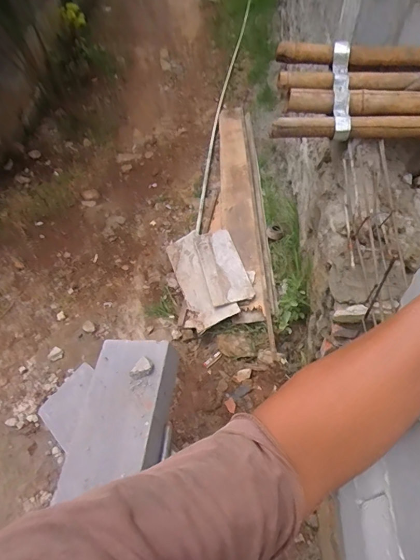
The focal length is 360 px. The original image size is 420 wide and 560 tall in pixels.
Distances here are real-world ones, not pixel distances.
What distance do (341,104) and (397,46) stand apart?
197 millimetres

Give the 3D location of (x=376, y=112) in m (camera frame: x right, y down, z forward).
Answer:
(0.455, -0.459, 0.986)

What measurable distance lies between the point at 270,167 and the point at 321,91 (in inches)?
49.00

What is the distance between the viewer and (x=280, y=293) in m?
1.588

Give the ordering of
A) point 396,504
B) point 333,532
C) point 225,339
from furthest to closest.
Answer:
point 225,339
point 333,532
point 396,504

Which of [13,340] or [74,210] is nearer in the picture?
[13,340]

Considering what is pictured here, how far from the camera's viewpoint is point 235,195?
2.107m

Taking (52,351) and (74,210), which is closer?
(52,351)

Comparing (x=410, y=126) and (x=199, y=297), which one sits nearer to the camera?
(x=410, y=126)

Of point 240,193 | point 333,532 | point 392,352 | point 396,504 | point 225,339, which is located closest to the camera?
point 392,352

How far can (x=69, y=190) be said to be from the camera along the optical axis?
8.562 feet

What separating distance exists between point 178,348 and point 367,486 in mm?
974

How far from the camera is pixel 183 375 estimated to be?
150.2cm

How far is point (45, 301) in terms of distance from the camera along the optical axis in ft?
6.341

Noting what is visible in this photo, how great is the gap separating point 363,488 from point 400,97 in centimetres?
97.0

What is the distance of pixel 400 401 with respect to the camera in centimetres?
25.4

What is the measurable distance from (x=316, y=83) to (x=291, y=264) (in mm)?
768

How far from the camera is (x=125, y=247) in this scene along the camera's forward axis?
2.064m

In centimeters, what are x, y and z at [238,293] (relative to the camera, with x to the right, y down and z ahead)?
(12.3, 5.9, 153.9)

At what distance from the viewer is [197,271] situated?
1689 millimetres

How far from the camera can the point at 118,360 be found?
0.979 meters

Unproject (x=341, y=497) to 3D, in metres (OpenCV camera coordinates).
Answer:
(0.334, 0.549, 0.911)

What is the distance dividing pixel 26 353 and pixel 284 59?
166.3 centimetres
